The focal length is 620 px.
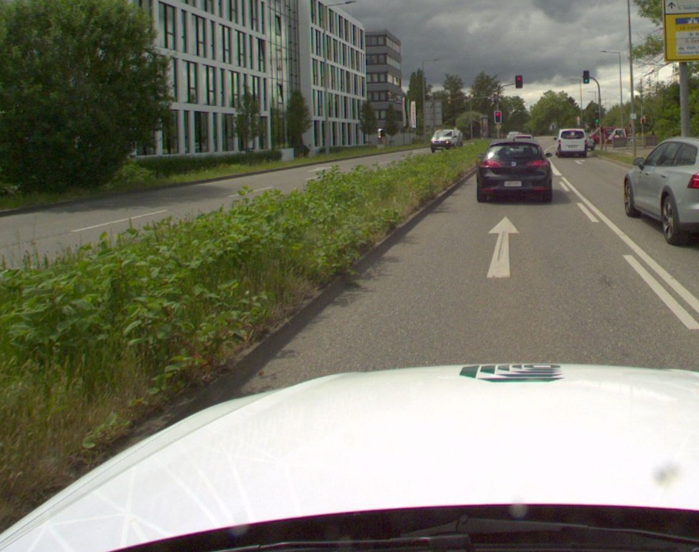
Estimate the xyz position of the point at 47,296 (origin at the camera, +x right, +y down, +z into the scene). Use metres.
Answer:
(-1.62, 0.06, 4.08)

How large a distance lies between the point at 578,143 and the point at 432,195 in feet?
85.2

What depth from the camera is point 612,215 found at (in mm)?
10707

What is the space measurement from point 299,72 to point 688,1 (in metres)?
55.4

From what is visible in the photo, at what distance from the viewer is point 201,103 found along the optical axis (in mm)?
47741

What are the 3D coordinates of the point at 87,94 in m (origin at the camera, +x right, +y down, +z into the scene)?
(-6.66, -4.75, 17.59)

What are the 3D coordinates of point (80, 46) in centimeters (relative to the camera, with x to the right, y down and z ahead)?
(-666, -578, 1684)

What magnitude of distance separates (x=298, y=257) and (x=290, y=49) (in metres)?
67.8

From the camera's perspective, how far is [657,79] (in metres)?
33.6

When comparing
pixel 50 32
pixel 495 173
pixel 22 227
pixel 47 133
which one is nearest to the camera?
pixel 495 173

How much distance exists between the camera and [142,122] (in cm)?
2075

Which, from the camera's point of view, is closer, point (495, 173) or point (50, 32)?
point (495, 173)

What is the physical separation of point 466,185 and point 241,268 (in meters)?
13.6

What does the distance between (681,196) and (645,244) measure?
89 centimetres

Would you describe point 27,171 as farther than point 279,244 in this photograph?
Yes

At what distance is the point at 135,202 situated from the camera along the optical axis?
17832 millimetres

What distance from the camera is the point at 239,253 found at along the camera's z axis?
5525 millimetres

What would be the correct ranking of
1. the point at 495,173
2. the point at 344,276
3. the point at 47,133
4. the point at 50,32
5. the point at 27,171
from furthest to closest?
the point at 27,171, the point at 47,133, the point at 50,32, the point at 495,173, the point at 344,276

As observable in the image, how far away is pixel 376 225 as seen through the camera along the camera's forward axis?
7929 millimetres

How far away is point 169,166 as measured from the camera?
4239cm

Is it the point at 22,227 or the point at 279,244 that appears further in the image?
the point at 22,227

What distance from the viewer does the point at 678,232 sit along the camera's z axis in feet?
24.1

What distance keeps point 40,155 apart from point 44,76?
2.42 m
